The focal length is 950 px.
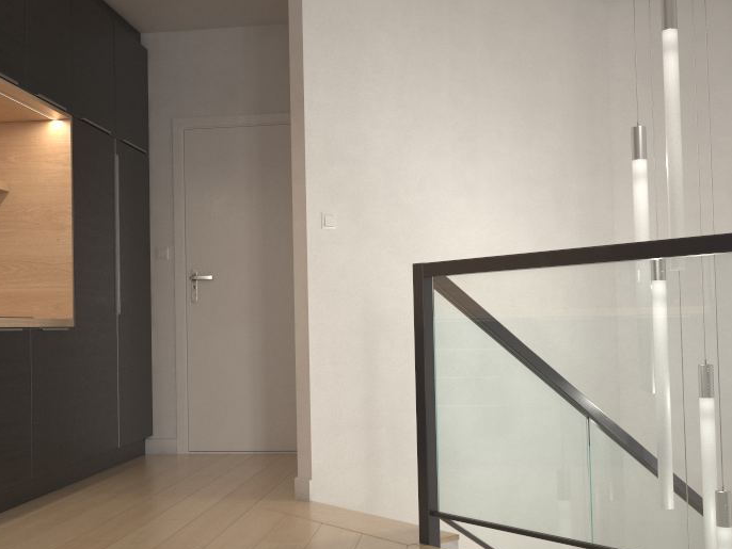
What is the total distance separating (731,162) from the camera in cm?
567

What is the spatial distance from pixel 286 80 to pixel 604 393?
3733 millimetres

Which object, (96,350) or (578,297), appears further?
(96,350)

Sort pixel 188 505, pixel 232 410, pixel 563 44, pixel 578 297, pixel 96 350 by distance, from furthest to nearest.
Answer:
pixel 232 410 > pixel 563 44 > pixel 96 350 > pixel 188 505 > pixel 578 297

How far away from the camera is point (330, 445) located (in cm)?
430

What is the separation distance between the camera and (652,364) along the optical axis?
8.80ft

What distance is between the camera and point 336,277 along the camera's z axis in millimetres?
4373

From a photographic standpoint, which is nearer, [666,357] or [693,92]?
[666,357]

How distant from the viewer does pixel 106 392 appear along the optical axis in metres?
5.17

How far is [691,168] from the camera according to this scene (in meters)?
5.69

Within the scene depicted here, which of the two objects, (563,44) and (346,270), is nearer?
(346,270)

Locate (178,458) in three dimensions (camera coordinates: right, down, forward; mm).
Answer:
(-1134, 1118, 5672)

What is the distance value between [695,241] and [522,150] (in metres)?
2.73

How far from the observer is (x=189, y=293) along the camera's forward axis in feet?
19.6

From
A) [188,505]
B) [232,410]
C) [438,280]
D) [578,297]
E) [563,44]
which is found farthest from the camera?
[232,410]

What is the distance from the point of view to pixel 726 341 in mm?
2513

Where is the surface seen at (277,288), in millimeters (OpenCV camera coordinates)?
(-552, 87, 5904)

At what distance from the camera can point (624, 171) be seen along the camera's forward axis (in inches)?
225

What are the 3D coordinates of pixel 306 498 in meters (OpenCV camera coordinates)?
(-0.27, 1.01, 4.23)

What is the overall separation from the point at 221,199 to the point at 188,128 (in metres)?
0.51

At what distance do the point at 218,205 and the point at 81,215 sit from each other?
3.95 ft

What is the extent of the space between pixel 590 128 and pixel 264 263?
2.13 meters

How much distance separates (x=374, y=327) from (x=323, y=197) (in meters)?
0.67
